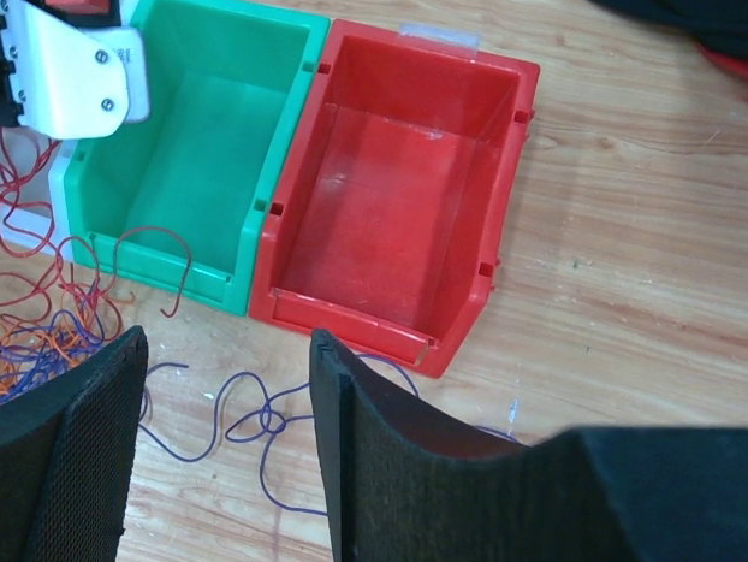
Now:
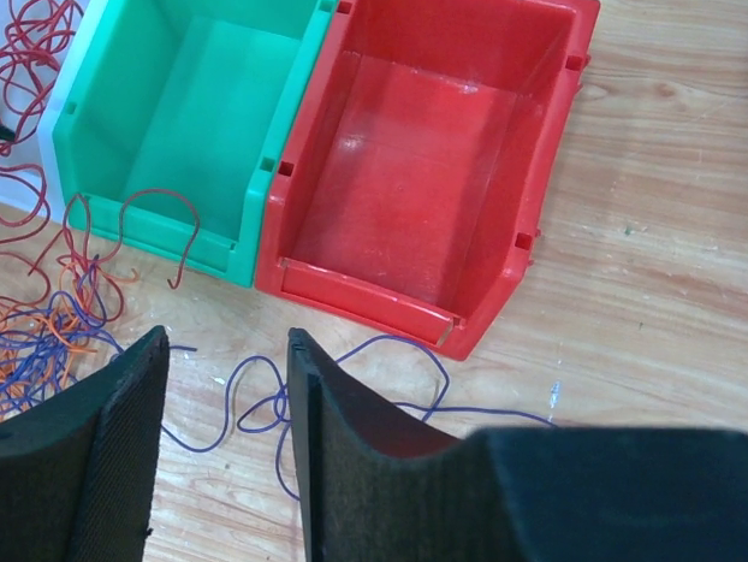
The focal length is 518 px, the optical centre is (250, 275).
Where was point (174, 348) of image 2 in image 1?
[167, 365]
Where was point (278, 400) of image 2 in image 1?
[263, 413]
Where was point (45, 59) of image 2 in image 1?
hidden
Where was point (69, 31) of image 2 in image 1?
hidden
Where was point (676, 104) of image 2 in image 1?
[615, 155]
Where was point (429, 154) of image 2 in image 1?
[402, 193]
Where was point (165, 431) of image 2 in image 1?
[157, 442]
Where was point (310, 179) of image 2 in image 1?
[296, 218]
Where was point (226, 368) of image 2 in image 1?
[215, 384]
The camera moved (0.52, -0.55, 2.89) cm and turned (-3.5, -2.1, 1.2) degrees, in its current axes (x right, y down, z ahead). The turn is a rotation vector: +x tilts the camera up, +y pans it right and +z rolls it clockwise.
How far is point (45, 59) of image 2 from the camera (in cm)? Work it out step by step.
In image 1: hidden, so can't triangulate
Depth by eye ≈ 35.9 cm
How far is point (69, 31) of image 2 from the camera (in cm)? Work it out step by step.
In image 1: hidden, so can't triangulate
Depth by eye ≈ 35.6 cm
